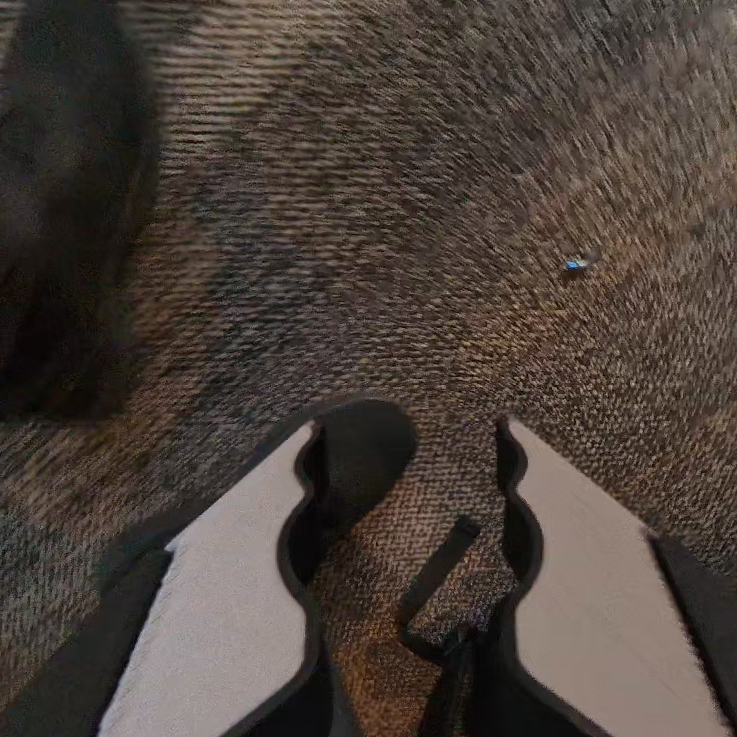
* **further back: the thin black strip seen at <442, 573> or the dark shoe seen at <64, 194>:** the thin black strip
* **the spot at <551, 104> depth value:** 43 cm
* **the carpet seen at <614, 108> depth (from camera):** 43 cm
